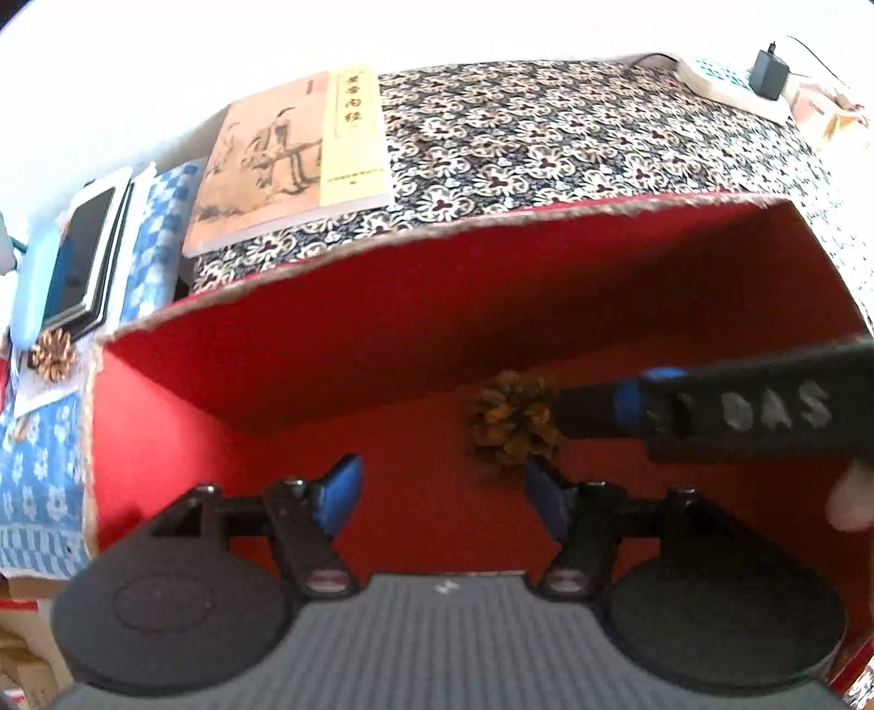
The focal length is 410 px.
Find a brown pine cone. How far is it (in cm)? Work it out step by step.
Position in the image: (514, 425)
Opposite edges: (506, 370), (518, 467)
Span in pixels = sqrt((518 - 506)**2 + (467 - 370)**2) = 98 px
Physical span ~ 4.8 cm
Depth = focal length * physical span / span in pixels = 410 * 4.8 / 98 = 20.1 cm
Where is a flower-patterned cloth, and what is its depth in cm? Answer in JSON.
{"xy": [574, 141], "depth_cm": 31.1}
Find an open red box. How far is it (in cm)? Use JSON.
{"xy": [382, 339], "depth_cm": 15.6}
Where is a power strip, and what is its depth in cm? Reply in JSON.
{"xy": [726, 83], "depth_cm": 32.8}
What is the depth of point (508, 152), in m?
0.30
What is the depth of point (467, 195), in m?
0.28
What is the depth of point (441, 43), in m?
0.35
